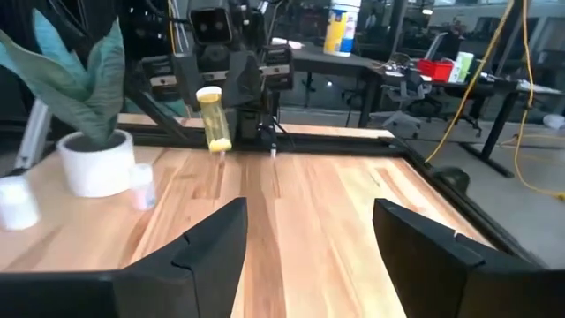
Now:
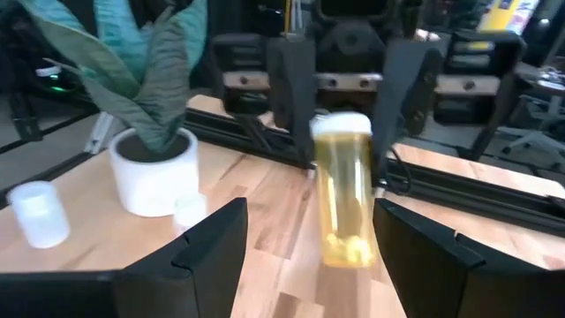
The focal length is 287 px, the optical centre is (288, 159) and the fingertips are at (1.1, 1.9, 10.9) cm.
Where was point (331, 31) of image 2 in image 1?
[205, 50]
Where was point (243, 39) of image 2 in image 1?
[158, 58]
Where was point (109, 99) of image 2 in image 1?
[65, 105]
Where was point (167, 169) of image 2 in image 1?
[112, 155]
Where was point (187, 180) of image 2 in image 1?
[127, 166]
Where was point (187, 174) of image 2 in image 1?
[127, 160]
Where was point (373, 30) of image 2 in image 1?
[227, 48]
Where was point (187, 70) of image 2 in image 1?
[122, 78]
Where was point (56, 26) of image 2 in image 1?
[25, 54]
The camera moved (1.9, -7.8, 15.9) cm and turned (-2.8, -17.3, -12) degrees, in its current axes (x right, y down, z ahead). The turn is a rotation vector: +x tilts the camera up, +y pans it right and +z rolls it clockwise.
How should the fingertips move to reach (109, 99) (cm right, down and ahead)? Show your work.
Same point in image 1: (65, 105)
Lens distortion: small
Corrected for the turn = (65, 105) rotated by (2.8, 17.3, 12) degrees = (192, 69)
Disparity in x = 192 - 109 = 83 px
Pixels from centre = 192 - 288 = -96 px
Depth = (focal length × move right - pixels from centre × move ahead) / disparity = (287 × 1.9 - (-96) × 15.9) / 83 = (545.3 - (-1526.4)) / 83 = 2071.7 / 83 = 25.0 cm
Right of the camera ≈ -15.7 cm
Down from the camera ≈ -5.3 cm
Offset = (right, down, depth) - fingertips = (-15.7, -5.3, 25.0) - (1.1, 1.9, 10.9) = (-16.8, -7.2, 14.1) cm
Is that point where the fingertips would close? no
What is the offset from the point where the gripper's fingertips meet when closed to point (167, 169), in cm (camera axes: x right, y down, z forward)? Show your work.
Same point in image 1: (112, 155)
Lens distortion: small
Corrected for the turn = (112, 155) rotated by (2.8, 17.3, 12) degrees = (220, 118)
Disparity in x = 220 - 167 = 53 px
Pixels from centre = 220 - 288 = -68 px
Depth = (focal length × move right - pixels from centre × move ahead) / disparity = (287 × 1.9 - (-68) × 15.9) / 53 = (545.3 - (-1081.2)) / 53 = 1626.5 / 53 = 30.7 cm
Right of the camera = (x - centre x) × depth / focal length = (167 - 288) × 30.7 / 287 = -12.9 cm
Down from the camera = (y - centre y) × depth / focal length = (169 - 159) × 30.7 / 287 = 1.1 cm
Offset = (right, down, depth) - fingertips = (-12.9, 1.1, 30.7) - (1.1, 1.9, 10.9) = (-14.0, -0.8, 19.8) cm
Is that point where the fingertips would close? no
